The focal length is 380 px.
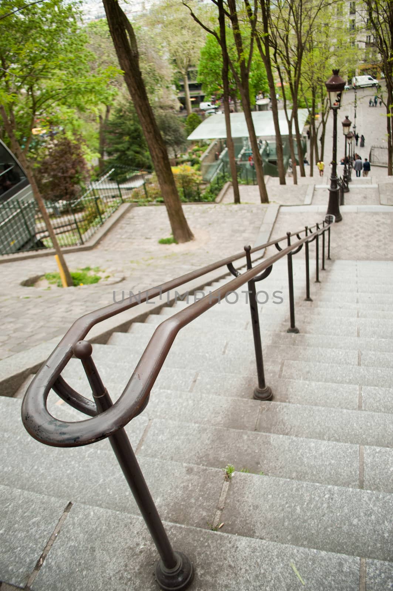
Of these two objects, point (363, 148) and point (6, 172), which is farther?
point (363, 148)

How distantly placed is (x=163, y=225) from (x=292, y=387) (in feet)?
38.7

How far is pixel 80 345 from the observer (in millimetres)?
1060

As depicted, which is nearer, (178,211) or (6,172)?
(178,211)

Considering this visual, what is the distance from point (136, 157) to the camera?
90.5 feet

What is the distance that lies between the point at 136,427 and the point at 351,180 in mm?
19153

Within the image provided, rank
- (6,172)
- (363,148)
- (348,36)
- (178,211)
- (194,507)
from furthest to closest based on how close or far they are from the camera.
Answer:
1. (363,148)
2. (348,36)
3. (6,172)
4. (178,211)
5. (194,507)

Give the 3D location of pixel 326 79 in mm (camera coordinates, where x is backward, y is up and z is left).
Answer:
(-23250, 13050, -7837)

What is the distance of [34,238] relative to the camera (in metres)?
13.0

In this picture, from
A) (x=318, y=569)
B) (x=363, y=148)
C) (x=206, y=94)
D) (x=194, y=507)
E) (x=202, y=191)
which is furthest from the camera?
(x=206, y=94)

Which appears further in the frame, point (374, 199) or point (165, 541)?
point (374, 199)

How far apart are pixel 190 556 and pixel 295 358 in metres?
2.16

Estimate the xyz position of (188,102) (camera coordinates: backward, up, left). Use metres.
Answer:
(-41.72, 20.93, 0.84)

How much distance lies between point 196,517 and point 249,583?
379 millimetres

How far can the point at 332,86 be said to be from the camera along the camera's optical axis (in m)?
9.76

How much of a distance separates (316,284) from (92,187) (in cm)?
1262

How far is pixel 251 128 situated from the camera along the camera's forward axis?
14867 mm

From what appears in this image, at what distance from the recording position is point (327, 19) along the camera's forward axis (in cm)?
1867

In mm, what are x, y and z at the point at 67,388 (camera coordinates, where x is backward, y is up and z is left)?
(-1239, -299, 414)

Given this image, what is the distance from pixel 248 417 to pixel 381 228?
34.8 ft

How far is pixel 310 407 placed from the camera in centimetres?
239

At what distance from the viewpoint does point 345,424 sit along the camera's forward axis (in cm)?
226

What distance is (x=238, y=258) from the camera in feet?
9.16
